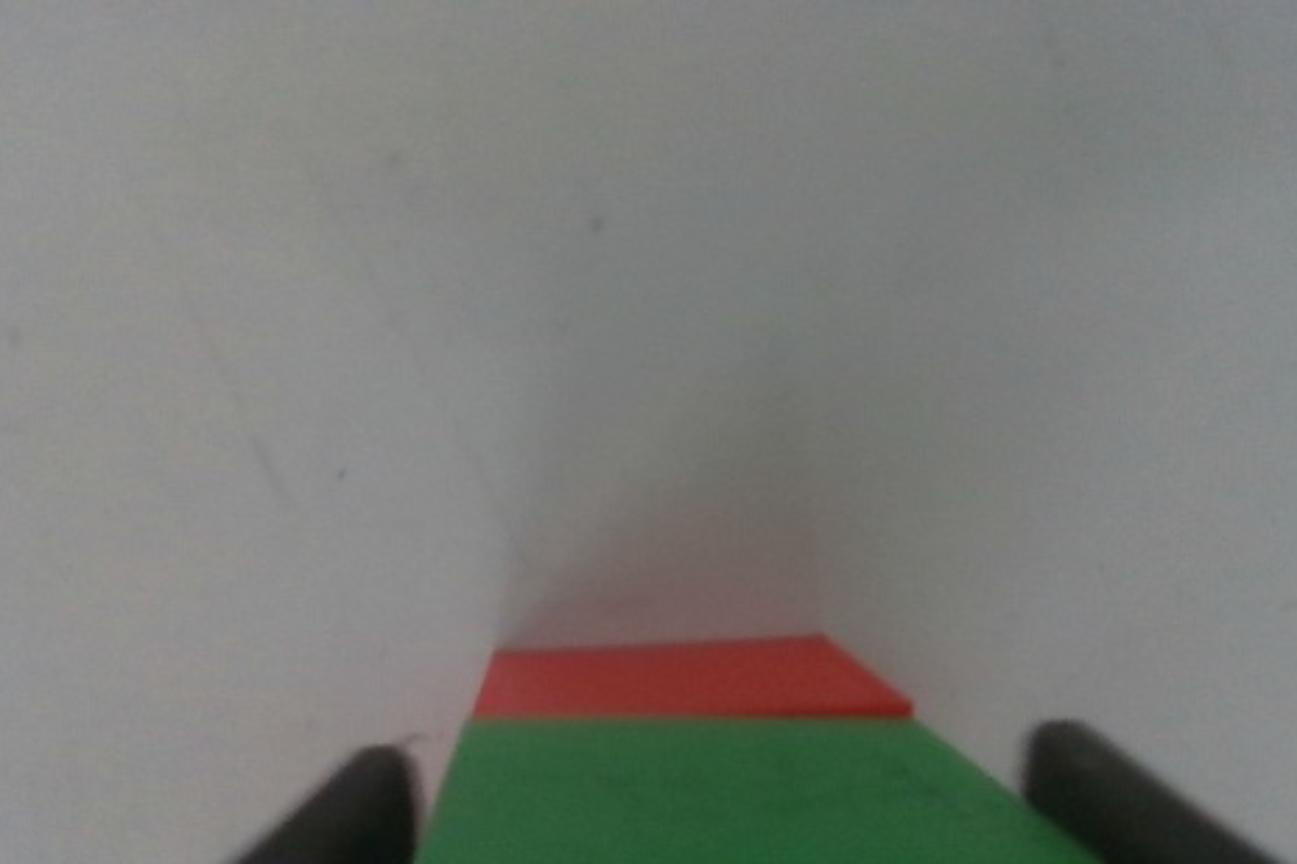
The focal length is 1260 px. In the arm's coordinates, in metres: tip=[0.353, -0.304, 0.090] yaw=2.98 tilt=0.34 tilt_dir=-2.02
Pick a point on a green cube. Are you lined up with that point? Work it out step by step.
Green cube: at (739, 857)
Where the gripper would land: (735, 813)
Gap right in the picture ≈ -0.003 m
Gap up in the picture ≈ 0.004 m
Picture right, in the arm's axes = (cos(yaw), sin(yaw)) = (cos(2.98), sin(2.98)) = (-0.987, 0.161)
Picture up, in the arm's axes = (-sin(yaw), cos(yaw)) = (-0.161, -0.987)
Move = gap right * picture right + gap up * picture up = -0.003 * (-0.987, 0.161) + 0.004 * (-0.161, -0.987) = (0.002, -0.004) m
New position = tip + move = (0.353, -0.304) + (0.002, -0.004) = (0.355, -0.308) m
Length of the move = sqrt(0.002^2 + (-0.004)^2) = 0.004 m
Lined up (within 0.02 m)? 0.004 < 0.02, so yes
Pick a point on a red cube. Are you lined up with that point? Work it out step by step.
Red cube: at (683, 680)
Where the gripper would land: (735, 813)
Gap right in the picture ≈ 0.000 m
Gap up in the picture ≈ 0.003 m
Picture right, in the arm's axes = (cos(yaw), sin(yaw)) = (cos(2.98), sin(2.98)) = (-0.987, 0.161)
Picture up, in the arm's axes = (-sin(yaw), cos(yaw)) = (-0.161, -0.987)
Move = gap right * picture right + gap up * picture up = 0.000 * (-0.987, 0.161) + 0.003 * (-0.161, -0.987) = (0.000, -0.003) m
New position = tip + move = (0.353, -0.304) + (0.000, -0.003) = (0.353, -0.307) m
Length of the move = sqrt(0.000^2 + (-0.003)^2) = 0.003 m
Lined up (within 0.02 m)? 0.003 < 0.02, so yes
